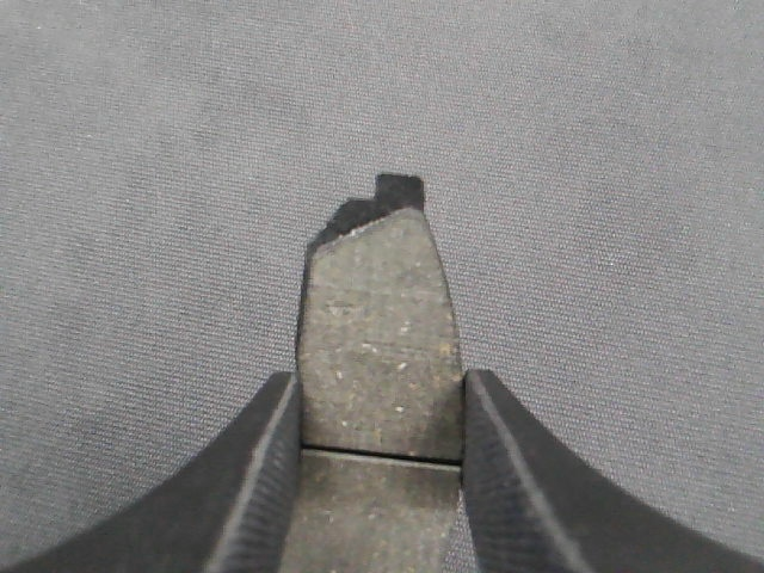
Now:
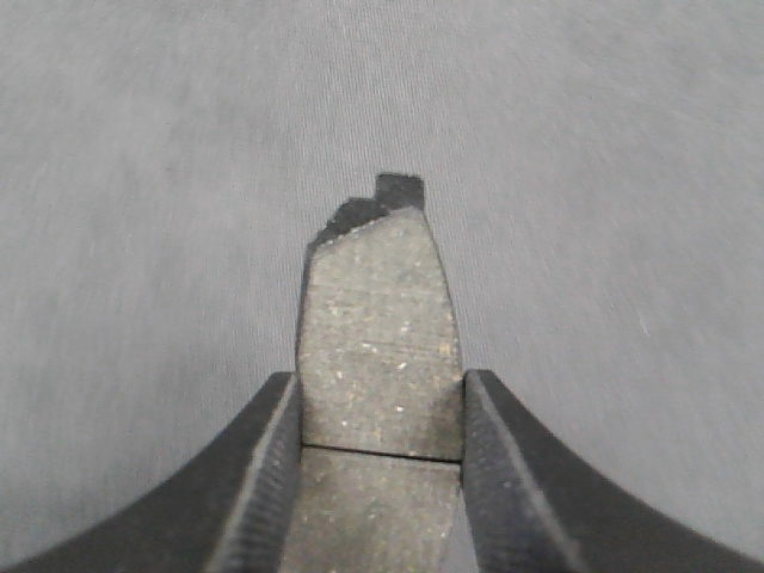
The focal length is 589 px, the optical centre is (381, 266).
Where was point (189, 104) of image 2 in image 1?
[218, 85]
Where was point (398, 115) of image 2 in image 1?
[398, 94]
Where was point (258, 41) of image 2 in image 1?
[279, 36]
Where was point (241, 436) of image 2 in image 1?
on the gripper
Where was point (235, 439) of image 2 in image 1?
on the gripper
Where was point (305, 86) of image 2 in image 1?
[318, 71]
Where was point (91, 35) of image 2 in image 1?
[136, 31]
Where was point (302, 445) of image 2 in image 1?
moved
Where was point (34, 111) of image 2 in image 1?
[82, 90]
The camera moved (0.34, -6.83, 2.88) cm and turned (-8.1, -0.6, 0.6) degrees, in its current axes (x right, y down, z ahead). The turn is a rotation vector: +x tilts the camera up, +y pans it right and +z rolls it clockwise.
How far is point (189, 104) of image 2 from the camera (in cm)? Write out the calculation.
Match in image 1: (218, 85)
Lens distortion: small
Corrected for the turn = (218, 85) rotated by (8.1, 0.6, -0.6) degrees = (213, -8)
Disparity in y = -8 - 104 = -112 px
Pixels from centre = -8 - 266 = -274 px
Depth = (focal length * move down - pixels from centre * move ahead) / disparity = (589 * (-6.83) - (-274) * 2.88) / (-112) = (-4022.87 - (-789.12)) / (-112) = -3233.75 / (-112) = 28.9 cm
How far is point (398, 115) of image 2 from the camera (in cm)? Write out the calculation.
Match in image 1: (398, 94)
Lens distortion: small
Corrected for the turn = (398, 94) rotated by (8.1, 0.6, -0.6) degrees = (403, -1)
Disparity in y = -1 - 115 = -116 px
Pixels from centre = -1 - 266 = -267 px
Depth = (focal length * move down - pixels from centre * move ahead) / disparity = (589 * (-6.83) - (-267) * 2.88) / (-116) = (-4022.87 - (-768.96)) / (-116) = -3253.91 / (-116) = 28.1 cm
